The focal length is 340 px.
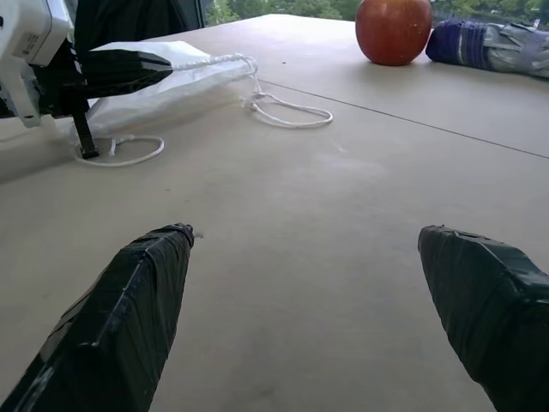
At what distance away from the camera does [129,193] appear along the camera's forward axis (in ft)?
0.702

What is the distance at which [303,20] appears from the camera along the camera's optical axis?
2.236 ft

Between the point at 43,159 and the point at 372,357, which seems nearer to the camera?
the point at 372,357

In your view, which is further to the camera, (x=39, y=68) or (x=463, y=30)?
(x=463, y=30)

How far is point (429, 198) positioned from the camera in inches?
7.52

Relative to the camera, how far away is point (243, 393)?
0.112 m

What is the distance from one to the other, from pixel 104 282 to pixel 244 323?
3.14 inches

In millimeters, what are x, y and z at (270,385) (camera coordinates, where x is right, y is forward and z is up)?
(0, 114, -61)

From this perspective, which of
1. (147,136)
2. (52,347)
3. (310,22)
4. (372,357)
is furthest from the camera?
(310,22)

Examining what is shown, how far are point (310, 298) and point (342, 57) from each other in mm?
392

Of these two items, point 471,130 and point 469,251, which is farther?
point 471,130

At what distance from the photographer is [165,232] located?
0.302ft

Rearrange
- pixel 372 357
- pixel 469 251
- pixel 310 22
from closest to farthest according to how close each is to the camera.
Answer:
1. pixel 469 251
2. pixel 372 357
3. pixel 310 22

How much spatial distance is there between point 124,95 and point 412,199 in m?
0.247

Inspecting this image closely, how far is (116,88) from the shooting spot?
25.4 cm

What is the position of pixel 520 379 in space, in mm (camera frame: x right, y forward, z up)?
(46, 62, -32)

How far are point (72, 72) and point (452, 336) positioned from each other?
0.262 m

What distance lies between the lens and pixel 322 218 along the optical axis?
0.184 m

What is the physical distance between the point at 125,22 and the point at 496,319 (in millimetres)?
1007

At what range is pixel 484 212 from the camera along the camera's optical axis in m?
0.179

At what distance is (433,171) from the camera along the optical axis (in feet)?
0.701

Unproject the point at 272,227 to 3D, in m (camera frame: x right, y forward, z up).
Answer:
(0.001, 0.180, -0.011)

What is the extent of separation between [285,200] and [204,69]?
0.664 ft
